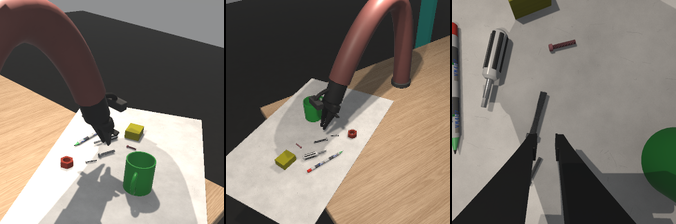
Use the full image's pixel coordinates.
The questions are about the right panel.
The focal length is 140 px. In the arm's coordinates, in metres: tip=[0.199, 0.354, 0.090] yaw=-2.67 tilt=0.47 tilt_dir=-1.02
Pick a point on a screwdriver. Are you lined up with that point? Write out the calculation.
Screwdriver: pixel (493, 60)
Going straight down, the gripper lands at: (548, 133)
Error right in the picture: about -0.058 m
Error up in the picture: about 0.075 m
Picture right, in the arm's axes = (cos(yaw), sin(yaw)) = (cos(-2.67), sin(-2.67)) = (-0.891, -0.454)
Picture up, in the arm's axes = (-sin(yaw), cos(yaw)) = (0.454, -0.891)
Move = error right * picture right + error up * picture up = -0.058 * (-0.891, -0.454) + 0.075 * (0.454, -0.891) = (0.086, -0.040) m
Target = tip + move = (0.199, 0.354) + (0.086, -0.040) = (0.285, 0.314) m
Distance to move = sqrt(0.086^2 + (-0.040)^2) = 0.095 m
Lined up (within 0.02 m)? 0.095 >= 0.02, so no
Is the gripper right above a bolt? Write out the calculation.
Bolt: pixel (538, 113)
Going straight down, the gripper lands at: (548, 133)
Error right in the picture: about -0.011 m
Error up in the picture: about 0.022 m
Picture right, in the arm's axes = (cos(yaw), sin(yaw)) = (cos(-2.67), sin(-2.67)) = (-0.891, -0.454)
Picture up, in the arm's axes = (-sin(yaw), cos(yaw)) = (0.454, -0.891)
Move = error right * picture right + error up * picture up = -0.011 * (-0.891, -0.454) + 0.022 * (0.454, -0.891) = (0.020, -0.015) m
Target = tip + move = (0.199, 0.354) + (0.020, -0.015) = (0.219, 0.339) m
Distance to move = sqrt(0.020^2 + (-0.015)^2) = 0.025 m
Lined up (within 0.02 m)? 0.025 >= 0.02, so no
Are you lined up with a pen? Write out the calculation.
Pen: pixel (453, 85)
Going straight down, the gripper lands at: (548, 133)
Error right in the picture: about -0.105 m
Error up in the picture: about 0.051 m
Picture right, in the arm's axes = (cos(yaw), sin(yaw)) = (cos(-2.67), sin(-2.67)) = (-0.891, -0.454)
Picture up, in the arm's axes = (-sin(yaw), cos(yaw)) = (0.454, -0.891)
Move = error right * picture right + error up * picture up = -0.105 * (-0.891, -0.454) + 0.051 * (0.454, -0.891) = (0.117, 0.002) m
Target = tip + move = (0.199, 0.354) + (0.117, 0.002) = (0.316, 0.356) m
Distance to move = sqrt(0.117^2 + 0.002^2) = 0.117 m
Lined up (within 0.02 m)? 0.117 >= 0.02, so no
